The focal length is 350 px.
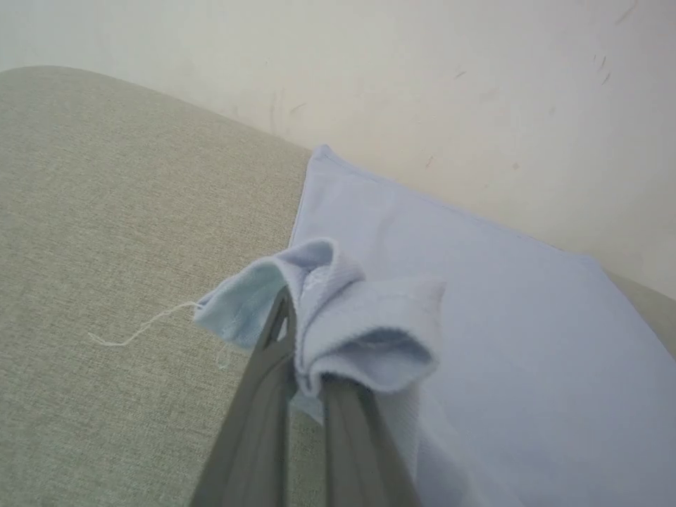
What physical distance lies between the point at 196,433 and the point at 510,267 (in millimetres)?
338

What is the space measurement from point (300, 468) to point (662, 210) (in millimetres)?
719

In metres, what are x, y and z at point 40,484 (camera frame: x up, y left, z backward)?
(-0.097, 0.124, -0.127)

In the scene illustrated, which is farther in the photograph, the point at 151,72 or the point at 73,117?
the point at 151,72

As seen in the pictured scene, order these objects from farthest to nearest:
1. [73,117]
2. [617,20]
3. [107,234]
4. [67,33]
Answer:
[67,33]
[617,20]
[73,117]
[107,234]

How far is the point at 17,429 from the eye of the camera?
0.446 ft

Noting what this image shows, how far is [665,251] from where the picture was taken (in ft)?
2.062

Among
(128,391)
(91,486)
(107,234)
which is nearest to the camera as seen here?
(91,486)

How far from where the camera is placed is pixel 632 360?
13.04 inches

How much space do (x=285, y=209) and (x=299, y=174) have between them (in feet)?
0.251

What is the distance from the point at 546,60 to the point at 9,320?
24.30 inches

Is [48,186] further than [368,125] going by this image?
No

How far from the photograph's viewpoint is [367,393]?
7.0 centimetres

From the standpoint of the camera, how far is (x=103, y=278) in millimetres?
195

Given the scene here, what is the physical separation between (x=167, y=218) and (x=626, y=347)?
0.436m

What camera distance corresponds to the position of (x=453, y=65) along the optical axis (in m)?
0.491

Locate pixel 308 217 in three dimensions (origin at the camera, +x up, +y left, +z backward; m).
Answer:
(0.032, 0.026, -0.305)

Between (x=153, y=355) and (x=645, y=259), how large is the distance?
2.656 feet

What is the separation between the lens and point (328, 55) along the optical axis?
0.502 meters

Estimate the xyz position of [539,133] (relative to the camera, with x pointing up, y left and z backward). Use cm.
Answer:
(17.9, -30.1, -53.3)

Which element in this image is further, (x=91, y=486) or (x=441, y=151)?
(x=441, y=151)

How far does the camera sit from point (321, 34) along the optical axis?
48.7cm

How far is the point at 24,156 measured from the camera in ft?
0.814
